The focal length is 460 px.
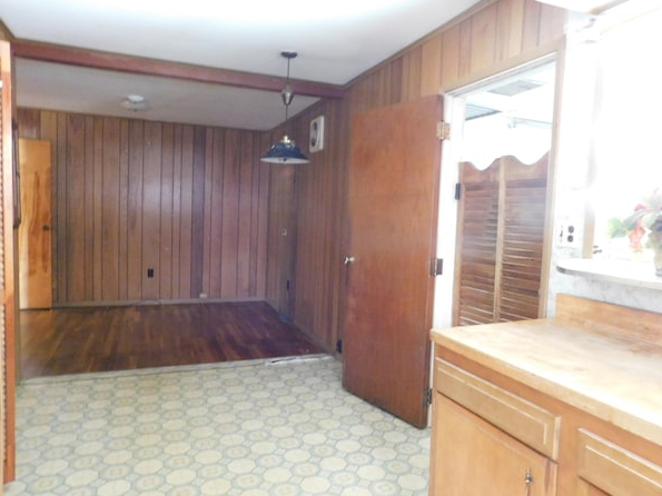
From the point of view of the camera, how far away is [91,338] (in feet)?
14.6

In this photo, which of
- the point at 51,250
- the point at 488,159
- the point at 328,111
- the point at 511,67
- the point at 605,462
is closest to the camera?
the point at 605,462

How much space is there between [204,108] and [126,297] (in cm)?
271

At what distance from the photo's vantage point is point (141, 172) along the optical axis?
603 centimetres

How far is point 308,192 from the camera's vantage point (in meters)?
4.94

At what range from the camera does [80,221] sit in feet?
19.2

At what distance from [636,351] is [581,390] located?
455mm

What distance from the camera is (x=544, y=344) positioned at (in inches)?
56.9

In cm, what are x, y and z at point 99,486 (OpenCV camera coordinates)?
(-106, 109, 211)

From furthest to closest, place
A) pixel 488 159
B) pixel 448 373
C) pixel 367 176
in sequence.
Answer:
pixel 367 176 > pixel 488 159 > pixel 448 373

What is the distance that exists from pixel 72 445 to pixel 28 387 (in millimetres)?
1030

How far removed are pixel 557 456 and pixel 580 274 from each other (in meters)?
0.73

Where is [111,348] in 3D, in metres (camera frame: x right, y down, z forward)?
(-1.96, 0.90, 4.15)

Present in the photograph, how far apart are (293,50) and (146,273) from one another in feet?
13.3

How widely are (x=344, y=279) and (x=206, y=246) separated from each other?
3115mm

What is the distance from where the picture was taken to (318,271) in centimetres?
462

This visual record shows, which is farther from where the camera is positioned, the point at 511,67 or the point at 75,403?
the point at 75,403

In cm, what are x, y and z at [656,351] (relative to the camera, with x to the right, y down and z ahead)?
(98, 31, 137)

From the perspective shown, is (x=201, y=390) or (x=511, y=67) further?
(x=201, y=390)

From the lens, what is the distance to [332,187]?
4.30 m

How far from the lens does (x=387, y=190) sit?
2994 mm

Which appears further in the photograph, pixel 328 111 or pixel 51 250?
pixel 51 250

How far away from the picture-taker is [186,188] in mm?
6232
